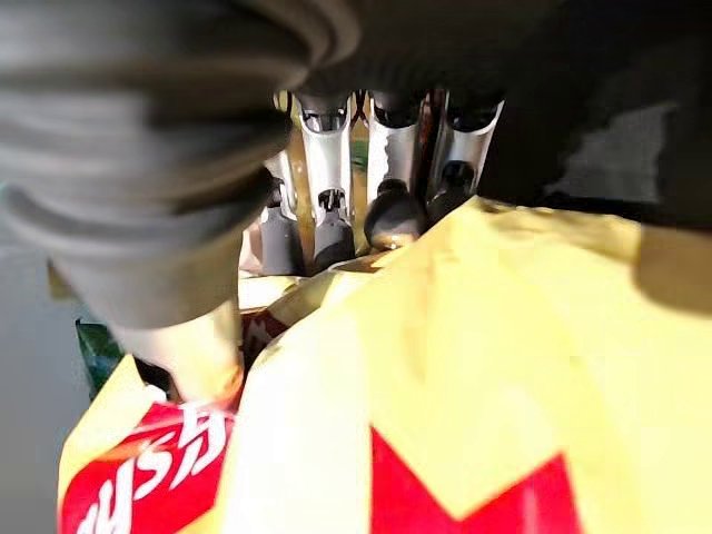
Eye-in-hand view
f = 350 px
(1) From where this photo was taken, how far away is pixel (691, 500), in centimetres?
Solution: 6.9 centimetres
(2) Camera-to-pixel (705, 176) range, in centimetres?
Solution: 13.1 centimetres
(3) Pixel (663, 460) is how far from the camera, in centimetres?
Solution: 7.3 centimetres
(4) Along the viewing direction, how far away is pixel (307, 512), in centimetres?
Solution: 7.2 centimetres
